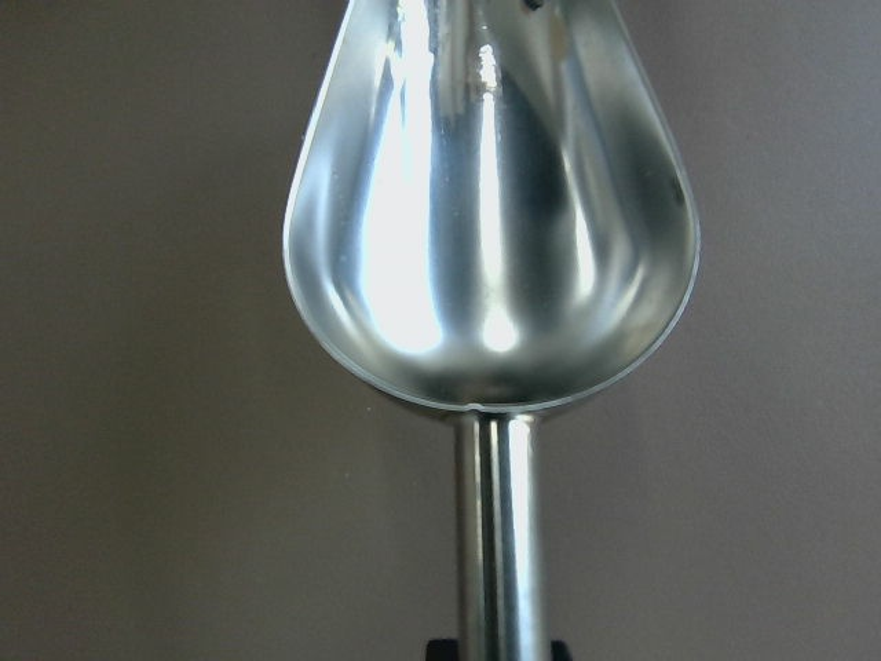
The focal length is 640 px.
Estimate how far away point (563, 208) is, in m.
0.16
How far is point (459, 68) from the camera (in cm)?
17.0
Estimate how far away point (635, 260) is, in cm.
15.6
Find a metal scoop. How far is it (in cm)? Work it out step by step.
Pixel: (490, 223)
Endpoints: (311, 330), (668, 330)
Size in the image = 668 - 311 = 357 px
Real size ≈ 8.2 cm
Depth = focal length × real size / size in the image = 640 × 8.2 / 357 = 14.7 cm
